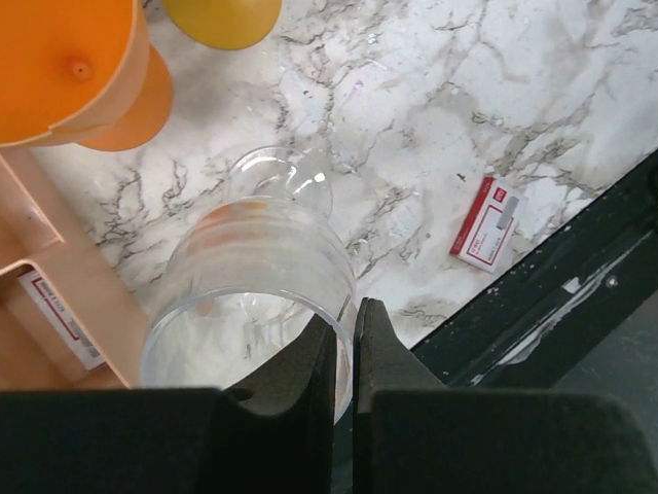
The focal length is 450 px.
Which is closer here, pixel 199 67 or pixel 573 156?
pixel 199 67

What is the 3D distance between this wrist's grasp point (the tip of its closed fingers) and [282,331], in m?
0.028

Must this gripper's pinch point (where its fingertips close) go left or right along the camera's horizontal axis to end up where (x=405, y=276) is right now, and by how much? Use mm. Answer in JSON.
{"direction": "right", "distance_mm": 54}

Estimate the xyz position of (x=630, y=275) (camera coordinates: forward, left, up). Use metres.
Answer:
(0.400, -0.291, -0.027)

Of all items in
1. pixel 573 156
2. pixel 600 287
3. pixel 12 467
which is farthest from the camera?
pixel 600 287

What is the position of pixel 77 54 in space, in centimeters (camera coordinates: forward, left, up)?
(22.5, 12.0, 9.2)

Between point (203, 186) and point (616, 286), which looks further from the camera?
point (616, 286)

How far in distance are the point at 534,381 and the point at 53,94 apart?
1.343 ft

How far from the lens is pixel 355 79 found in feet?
1.030

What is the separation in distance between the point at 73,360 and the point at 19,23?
0.195m

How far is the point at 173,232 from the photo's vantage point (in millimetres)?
304

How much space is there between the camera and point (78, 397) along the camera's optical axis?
35mm

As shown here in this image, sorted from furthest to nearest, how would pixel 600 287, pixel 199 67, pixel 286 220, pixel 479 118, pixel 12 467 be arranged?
pixel 600 287 → pixel 479 118 → pixel 199 67 → pixel 286 220 → pixel 12 467

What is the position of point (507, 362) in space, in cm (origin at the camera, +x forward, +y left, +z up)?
(38.2, -15.9, -10.3)

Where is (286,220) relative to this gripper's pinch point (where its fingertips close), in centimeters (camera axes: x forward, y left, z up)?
(0.2, 2.1, 2.9)

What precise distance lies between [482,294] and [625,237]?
0.159 m

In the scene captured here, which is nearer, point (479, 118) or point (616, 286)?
point (479, 118)

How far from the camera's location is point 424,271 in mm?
351

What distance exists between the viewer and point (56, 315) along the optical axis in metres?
0.279

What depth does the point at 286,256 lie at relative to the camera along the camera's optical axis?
0.133m

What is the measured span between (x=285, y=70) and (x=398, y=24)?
0.089m

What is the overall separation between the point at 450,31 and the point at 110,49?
23.0 cm

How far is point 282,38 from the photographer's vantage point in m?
0.299

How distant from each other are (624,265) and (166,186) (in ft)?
1.320

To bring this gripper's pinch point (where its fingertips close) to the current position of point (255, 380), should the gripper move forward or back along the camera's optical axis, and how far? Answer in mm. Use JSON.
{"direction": "back", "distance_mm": 67}

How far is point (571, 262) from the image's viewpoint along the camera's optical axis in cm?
38.4

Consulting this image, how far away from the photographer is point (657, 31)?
36.5cm
